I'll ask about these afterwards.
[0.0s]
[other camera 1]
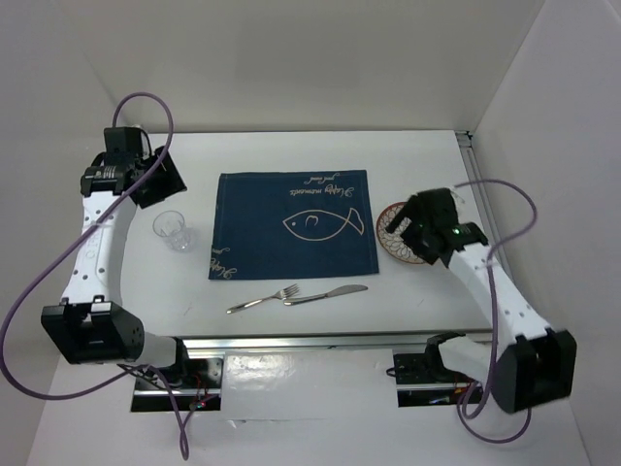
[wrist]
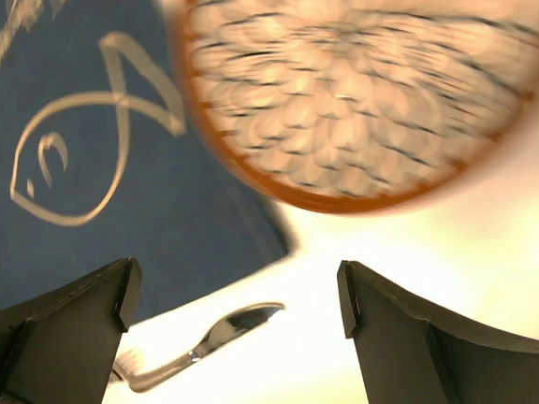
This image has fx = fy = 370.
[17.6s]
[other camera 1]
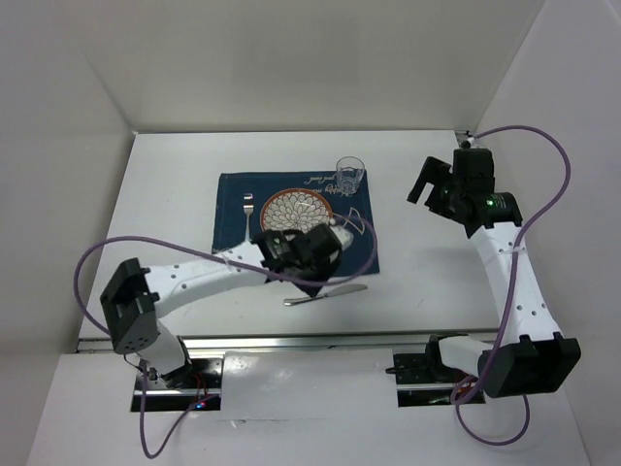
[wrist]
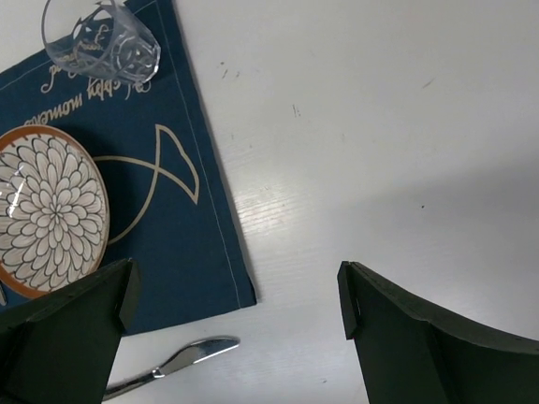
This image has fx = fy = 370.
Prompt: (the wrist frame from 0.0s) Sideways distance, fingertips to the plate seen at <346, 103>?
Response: 6.6cm to the right.

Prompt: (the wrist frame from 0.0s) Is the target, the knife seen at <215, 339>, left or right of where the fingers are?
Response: Left.

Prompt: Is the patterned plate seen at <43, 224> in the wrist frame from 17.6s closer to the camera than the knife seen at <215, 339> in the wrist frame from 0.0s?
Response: No.

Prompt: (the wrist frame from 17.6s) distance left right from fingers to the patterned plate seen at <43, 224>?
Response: 26.0cm to the left.

